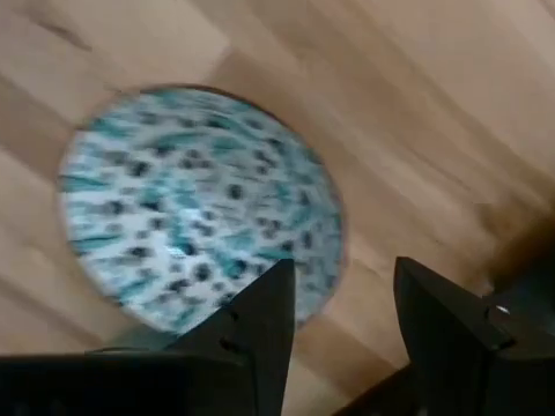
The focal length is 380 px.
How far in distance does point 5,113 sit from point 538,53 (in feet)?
0.90

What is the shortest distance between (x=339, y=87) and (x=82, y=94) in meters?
0.14

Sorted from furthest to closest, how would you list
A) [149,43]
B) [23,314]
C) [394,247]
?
[23,314] > [394,247] > [149,43]

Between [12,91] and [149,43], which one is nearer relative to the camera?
[149,43]

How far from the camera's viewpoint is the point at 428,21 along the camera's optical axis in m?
0.16

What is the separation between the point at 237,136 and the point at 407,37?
0.10 meters

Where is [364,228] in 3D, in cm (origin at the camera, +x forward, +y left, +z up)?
(21.0, -5.1, -1.2)

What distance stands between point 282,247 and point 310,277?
2.6 centimetres

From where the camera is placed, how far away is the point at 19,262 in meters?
0.27

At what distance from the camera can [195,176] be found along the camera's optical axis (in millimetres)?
212

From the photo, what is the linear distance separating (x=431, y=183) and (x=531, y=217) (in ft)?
0.19

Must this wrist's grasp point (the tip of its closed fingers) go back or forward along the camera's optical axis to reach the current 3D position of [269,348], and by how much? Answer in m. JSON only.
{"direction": "back", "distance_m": 0.037}

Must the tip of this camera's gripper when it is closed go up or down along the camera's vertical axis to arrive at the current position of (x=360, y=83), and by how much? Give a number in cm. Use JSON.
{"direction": "up", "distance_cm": 7.9}

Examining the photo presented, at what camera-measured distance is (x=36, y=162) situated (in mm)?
230

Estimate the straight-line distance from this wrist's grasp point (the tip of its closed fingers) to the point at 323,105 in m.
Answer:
0.10

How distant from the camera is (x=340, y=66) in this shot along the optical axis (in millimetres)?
174

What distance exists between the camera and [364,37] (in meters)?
0.17

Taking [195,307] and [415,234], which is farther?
[195,307]

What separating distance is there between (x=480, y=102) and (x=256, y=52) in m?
0.11

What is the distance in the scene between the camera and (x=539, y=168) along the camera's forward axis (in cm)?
17.5

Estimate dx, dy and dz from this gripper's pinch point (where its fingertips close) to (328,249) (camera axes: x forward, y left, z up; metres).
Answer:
(0.109, -0.009, -0.005)

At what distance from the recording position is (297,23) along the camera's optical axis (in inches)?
6.68

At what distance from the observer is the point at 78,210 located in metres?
0.23

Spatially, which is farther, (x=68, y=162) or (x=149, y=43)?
(x=68, y=162)

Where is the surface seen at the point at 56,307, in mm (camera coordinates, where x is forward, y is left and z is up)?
(281, 158, -72)

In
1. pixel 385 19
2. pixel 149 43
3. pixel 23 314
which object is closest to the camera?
pixel 385 19

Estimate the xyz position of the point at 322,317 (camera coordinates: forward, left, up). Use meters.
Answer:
(0.243, -0.030, -0.072)
